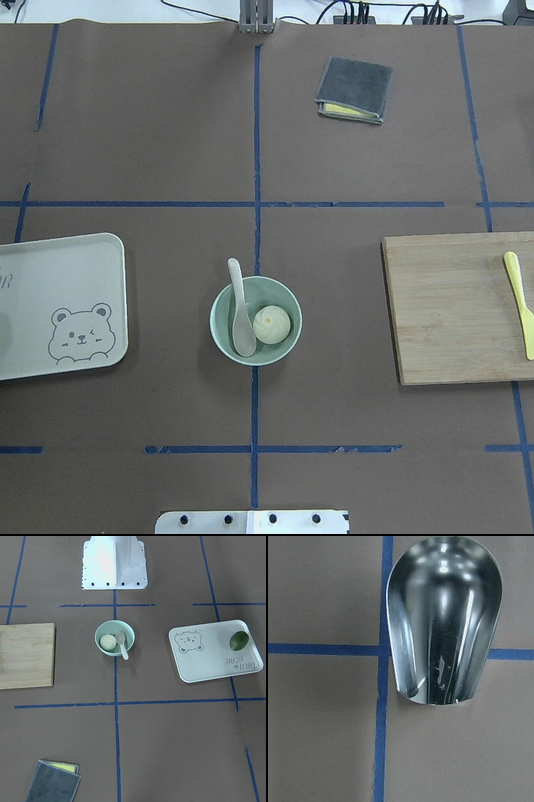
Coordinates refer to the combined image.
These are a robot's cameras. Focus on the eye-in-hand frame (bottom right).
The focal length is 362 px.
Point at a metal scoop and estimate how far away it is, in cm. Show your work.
Pixel: (443, 631)
Endpoints: (387, 587), (501, 599)
Size in the image = sqrt((501 - 387)^2 + (599 - 587)^2) = 115 px
Real size: about 9.6 cm
Distance = focal length * real size / size in the image = 362 * 9.6 / 115 = 30.2 cm
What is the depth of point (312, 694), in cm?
35.1
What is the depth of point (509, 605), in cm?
34.1
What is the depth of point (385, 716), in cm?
34.6
